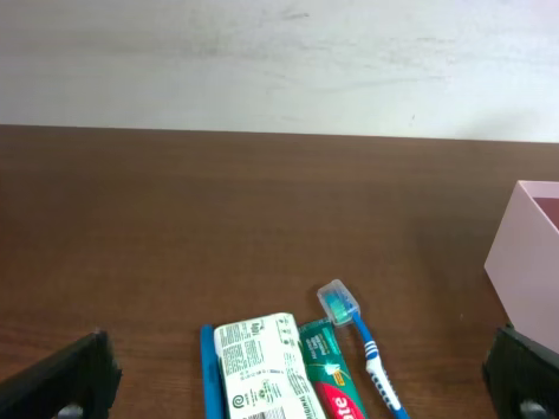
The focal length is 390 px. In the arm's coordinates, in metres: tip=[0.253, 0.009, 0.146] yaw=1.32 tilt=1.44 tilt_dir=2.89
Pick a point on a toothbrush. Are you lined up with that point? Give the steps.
Toothbrush: pixel (339, 302)
Where the gripper would land if lowered vertically: below the image
Offset right in the image ≈ 0.031 m
Offset up in the image ≈ 0.154 m
Image right, in the arm's axes = (cos(yaw), sin(yaw)) = (cos(1.32), sin(1.32)) = (0.248, 0.969)
Image up, in the arm's axes = (-sin(yaw), cos(yaw)) = (-0.969, 0.248)
Move = offset right · image right + offset up · image up = 0.031 · (0.248, 0.969) + 0.154 · (-0.969, 0.248) = (-0.142, 0.068) m
Goal = tip + move = (0.253, 0.009) + (-0.142, 0.068) = (0.111, 0.077) m
Distance to move = √((-0.142)² + 0.068²) = 0.157 m
Lined up (within 0.02 m)? 0.157 ≥ 0.02, so no
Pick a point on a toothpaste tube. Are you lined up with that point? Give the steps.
Toothpaste tube: pixel (329, 373)
Where the gripper would land if lowered vertically: below the image
Offset right in the image ≈ 0.019 m
Offset up in the image ≈ 0.090 m
Image right, in the arm's axes = (cos(yaw), sin(yaw)) = (cos(1.32), sin(1.32)) = (0.248, 0.969)
Image up, in the arm's axes = (-sin(yaw), cos(yaw)) = (-0.969, 0.248)
Move = offset right · image right + offset up · image up = 0.019 · (0.248, 0.969) + 0.090 · (-0.969, 0.248) = (-0.082, 0.041) m
Goal = tip + move = (0.253, 0.009) + (-0.082, 0.041) = (0.171, 0.050) m
Distance to move = √((-0.082)² + 0.041²) = 0.092 m
Lined up (within 0.02 m)? 0.092 ≥ 0.02, so no
